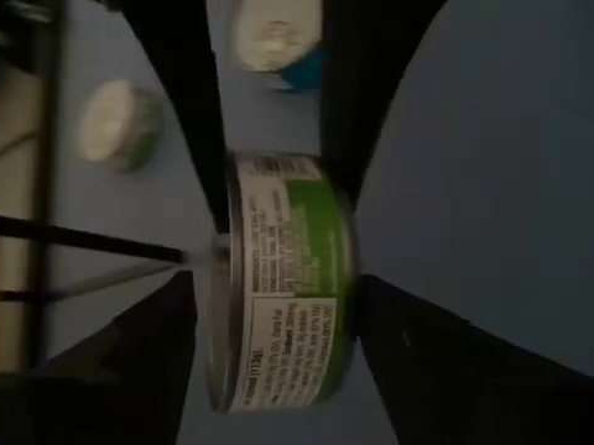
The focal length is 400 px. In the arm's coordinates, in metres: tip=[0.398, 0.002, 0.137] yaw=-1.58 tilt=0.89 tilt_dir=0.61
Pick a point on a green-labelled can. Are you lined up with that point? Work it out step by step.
Green-labelled can: pixel (282, 278)
Spot straight below the gripper: (282, 295)
Error right in the image ≈ 0.007 m
Error up in the image ≈ 0.002 m
Image right, in the arm's axes = (cos(yaw), sin(yaw)) = (cos(-1.58), sin(-1.58)) = (-0.009, -1.000)
Image up, in the arm's axes = (-sin(yaw), cos(yaw)) = (1.000, -0.009)
Move = error right × image right + error up × image up = 0.007 × (-0.009, -1.000) + 0.002 × (1.000, -0.009) = (0.002, -0.007) m
New position = tip + move = (0.398, 0.002) + (0.002, -0.007) = (0.400, -0.005) m
Distance to move = √(0.002² + (-0.007)²) = 0.007 m
Lined up (within 0.02 m)? 0.007 < 0.02, so yes
